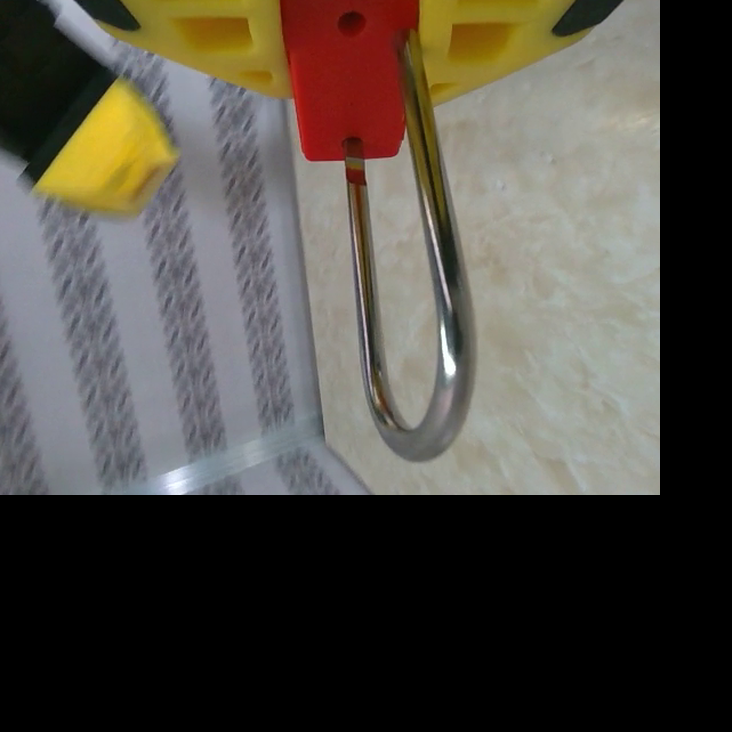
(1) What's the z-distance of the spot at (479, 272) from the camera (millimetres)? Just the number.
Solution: 404
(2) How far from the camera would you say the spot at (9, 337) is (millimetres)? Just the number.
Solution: 655
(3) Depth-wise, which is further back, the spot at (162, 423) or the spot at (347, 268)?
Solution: spot at (162, 423)
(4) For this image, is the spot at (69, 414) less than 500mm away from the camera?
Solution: no
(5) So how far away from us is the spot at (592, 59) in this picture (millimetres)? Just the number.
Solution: 276
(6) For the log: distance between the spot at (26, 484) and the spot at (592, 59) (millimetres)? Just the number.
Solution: 880
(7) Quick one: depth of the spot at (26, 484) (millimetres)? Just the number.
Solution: 686
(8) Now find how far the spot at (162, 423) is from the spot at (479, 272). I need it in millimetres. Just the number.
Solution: 617
